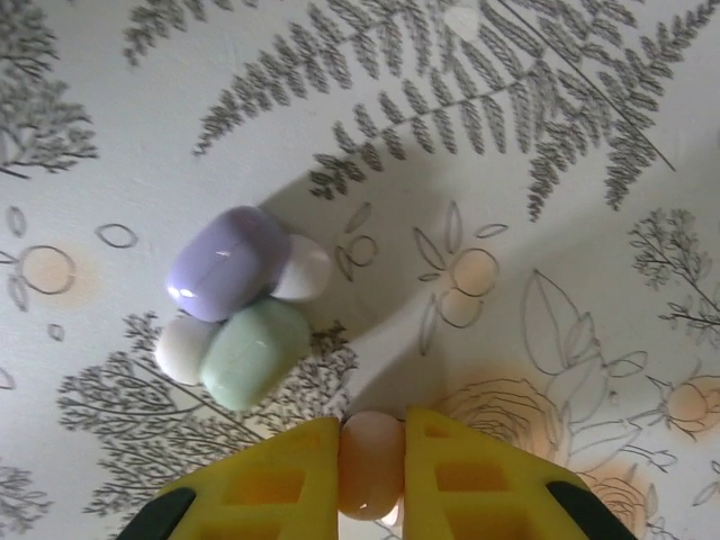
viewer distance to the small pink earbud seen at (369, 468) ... 8.5 centimetres
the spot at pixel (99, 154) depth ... 7.6 centimetres
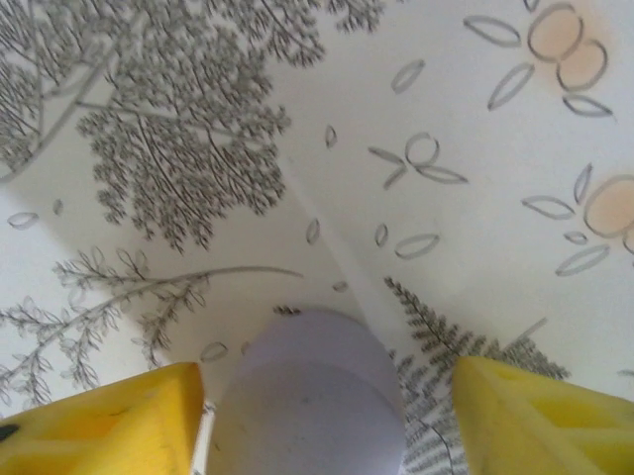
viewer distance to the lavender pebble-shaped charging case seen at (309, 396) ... 6.9 centimetres
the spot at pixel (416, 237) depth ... 8.7 centimetres
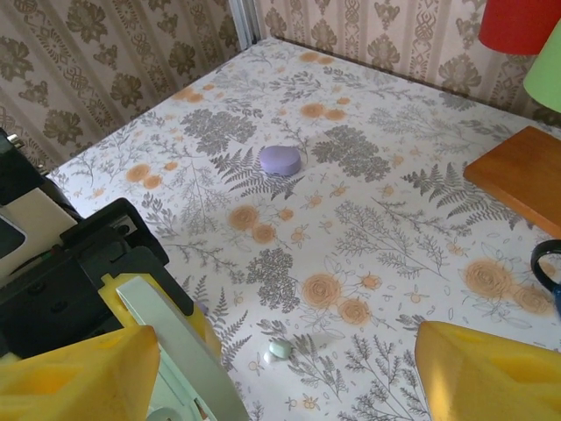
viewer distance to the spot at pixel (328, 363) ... 32.8 centimetres
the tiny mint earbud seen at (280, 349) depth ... 33.2 centimetres
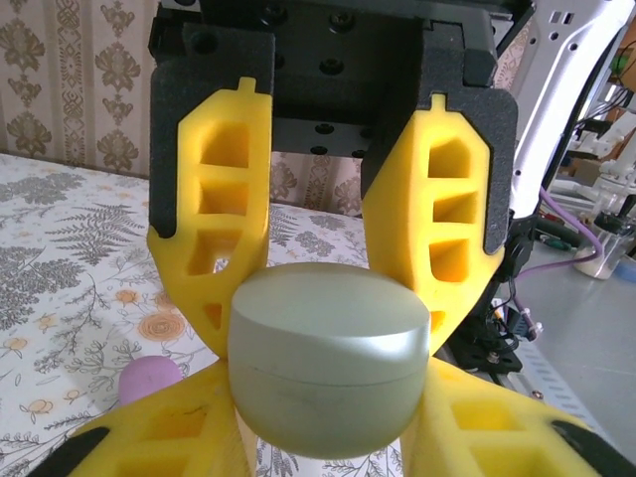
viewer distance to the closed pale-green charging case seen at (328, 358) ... 6.3 centimetres
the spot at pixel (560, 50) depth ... 32.1 centimetres
